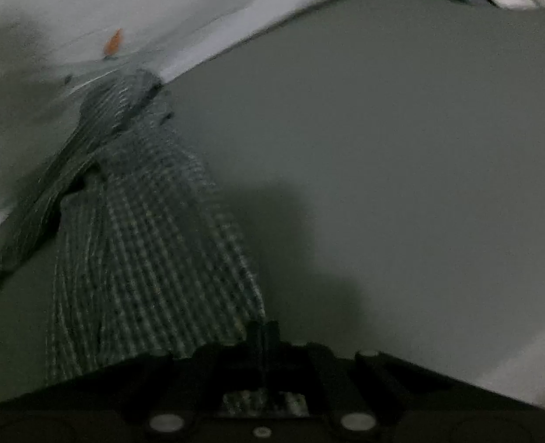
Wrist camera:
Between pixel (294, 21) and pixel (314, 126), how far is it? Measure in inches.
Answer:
15.7 in
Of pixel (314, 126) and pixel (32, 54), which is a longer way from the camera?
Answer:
Pixel (32, 54)
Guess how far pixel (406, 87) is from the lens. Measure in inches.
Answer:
10.9 in
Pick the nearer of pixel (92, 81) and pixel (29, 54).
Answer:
Pixel (29, 54)
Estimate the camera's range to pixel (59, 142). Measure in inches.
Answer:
22.1 in
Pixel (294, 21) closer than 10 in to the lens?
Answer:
No
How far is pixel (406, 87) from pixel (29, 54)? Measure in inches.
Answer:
23.7 in
